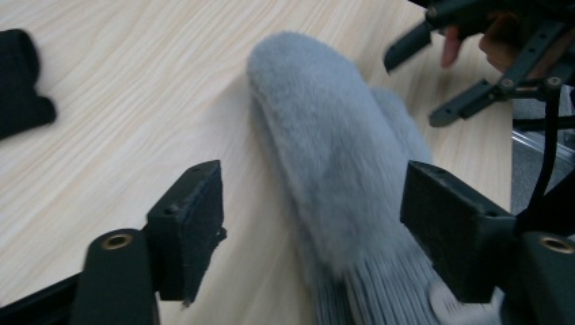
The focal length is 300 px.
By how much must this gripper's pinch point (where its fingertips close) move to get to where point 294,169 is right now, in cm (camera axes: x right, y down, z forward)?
(-0.5, -0.3, 5.9)

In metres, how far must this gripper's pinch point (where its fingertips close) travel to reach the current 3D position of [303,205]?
0.062

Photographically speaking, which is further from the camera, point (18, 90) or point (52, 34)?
point (52, 34)

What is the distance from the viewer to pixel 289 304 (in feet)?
0.566

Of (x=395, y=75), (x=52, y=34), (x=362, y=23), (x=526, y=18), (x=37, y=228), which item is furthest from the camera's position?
(x=362, y=23)

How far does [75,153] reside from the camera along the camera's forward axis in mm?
191

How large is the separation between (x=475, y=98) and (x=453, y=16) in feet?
0.225

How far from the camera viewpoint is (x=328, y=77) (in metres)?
0.180

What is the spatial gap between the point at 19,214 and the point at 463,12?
316 mm

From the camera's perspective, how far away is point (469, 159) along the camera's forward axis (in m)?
0.255

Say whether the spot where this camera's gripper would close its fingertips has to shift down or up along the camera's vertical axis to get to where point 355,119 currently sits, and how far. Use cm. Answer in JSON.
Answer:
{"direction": "up", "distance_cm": 3.2}

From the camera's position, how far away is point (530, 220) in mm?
412

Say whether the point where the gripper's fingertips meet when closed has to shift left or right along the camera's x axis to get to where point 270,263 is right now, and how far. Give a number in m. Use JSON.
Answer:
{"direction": "left", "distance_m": 0.020}

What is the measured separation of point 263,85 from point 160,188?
9.4cm

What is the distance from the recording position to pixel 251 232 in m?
0.188

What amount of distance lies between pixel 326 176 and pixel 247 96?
11.2cm

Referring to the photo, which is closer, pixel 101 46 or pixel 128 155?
pixel 128 155

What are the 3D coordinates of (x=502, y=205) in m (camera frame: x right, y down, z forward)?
(0.174, 0.035, 0.237)

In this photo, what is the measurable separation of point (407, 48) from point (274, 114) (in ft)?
0.417

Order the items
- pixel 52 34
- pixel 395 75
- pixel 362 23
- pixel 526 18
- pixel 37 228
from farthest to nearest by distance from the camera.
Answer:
pixel 362 23 → pixel 395 75 → pixel 52 34 → pixel 526 18 → pixel 37 228

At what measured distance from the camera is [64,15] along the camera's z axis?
0.246m

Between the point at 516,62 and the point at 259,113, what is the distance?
0.561 feet

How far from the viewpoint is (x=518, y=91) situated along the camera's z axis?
184 millimetres

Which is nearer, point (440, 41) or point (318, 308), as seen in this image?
point (318, 308)

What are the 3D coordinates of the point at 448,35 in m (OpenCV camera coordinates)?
(0.140, -0.111, 0.254)

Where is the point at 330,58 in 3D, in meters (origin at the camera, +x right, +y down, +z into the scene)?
(0.028, -0.068, 0.193)

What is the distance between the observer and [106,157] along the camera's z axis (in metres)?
0.194
